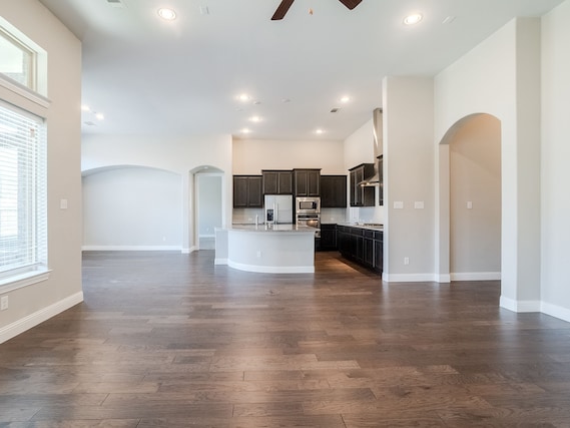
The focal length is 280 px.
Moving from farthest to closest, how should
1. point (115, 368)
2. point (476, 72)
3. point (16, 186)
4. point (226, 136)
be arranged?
point (226, 136) → point (476, 72) → point (16, 186) → point (115, 368)

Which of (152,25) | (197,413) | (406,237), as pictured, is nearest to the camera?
(197,413)

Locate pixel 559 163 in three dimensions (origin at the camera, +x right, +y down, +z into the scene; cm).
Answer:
(300, -55, 322)

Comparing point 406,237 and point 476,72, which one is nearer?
point 476,72

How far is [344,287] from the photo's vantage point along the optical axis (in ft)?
14.6

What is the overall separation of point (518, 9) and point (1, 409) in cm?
568

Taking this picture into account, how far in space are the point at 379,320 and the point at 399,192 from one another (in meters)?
2.42

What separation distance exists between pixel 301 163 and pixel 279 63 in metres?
4.79

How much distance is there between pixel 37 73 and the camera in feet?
9.77

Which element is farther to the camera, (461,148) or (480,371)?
(461,148)

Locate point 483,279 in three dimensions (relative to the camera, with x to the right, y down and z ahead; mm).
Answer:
(3370, 1108, 4957)

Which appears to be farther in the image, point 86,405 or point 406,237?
point 406,237

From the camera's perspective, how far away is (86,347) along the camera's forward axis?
2358 millimetres

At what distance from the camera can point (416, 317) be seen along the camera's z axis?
3209 millimetres

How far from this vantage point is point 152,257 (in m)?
7.35

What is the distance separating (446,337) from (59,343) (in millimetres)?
3528

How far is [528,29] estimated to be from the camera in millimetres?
3386

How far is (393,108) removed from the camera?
478 centimetres

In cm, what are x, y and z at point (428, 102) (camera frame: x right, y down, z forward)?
(239, -187, 483)

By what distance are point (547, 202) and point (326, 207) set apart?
18.6ft

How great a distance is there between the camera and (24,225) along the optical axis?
282cm

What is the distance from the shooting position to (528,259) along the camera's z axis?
11.3 ft

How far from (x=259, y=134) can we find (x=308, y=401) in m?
7.40
